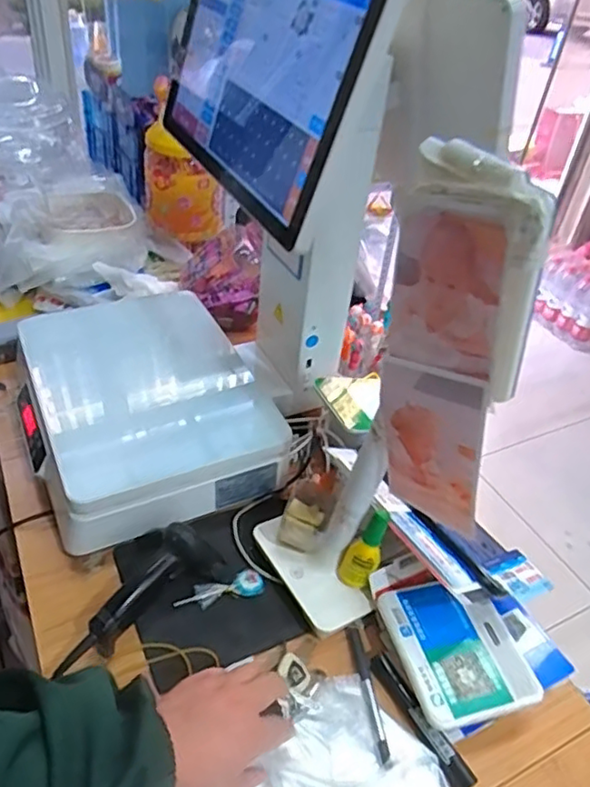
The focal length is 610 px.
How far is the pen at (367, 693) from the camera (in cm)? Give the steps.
Opposite edges: (351, 625), (388, 764)
True size across the view ≈ 13.8 cm
Apparent size = √((388 − 351)² + (764 − 625)²) = 144 px
Distance from the camera = focal length × true size / apparent size = 610 × 13.8 / 144 = 58.5 cm
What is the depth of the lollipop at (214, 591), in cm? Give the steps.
Opposite edges: (173, 607), (263, 578)
True size across the view ≈ 10.1 cm
Apparent size = √((263 − 173)² + (607 − 578)²) = 95 px
Distance from the camera = focal length × true size / apparent size = 610 × 10.1 / 95 = 64.9 cm
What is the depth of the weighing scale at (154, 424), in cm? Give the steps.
Opposite edges: (37, 471), (268, 395)
True size across the view ≈ 32.2 cm
Apparent size = √((268 − 37)² + (471 − 395)²) = 243 px
Distance from the camera = focal length × true size / apparent size = 610 × 32.2 / 243 = 80.8 cm
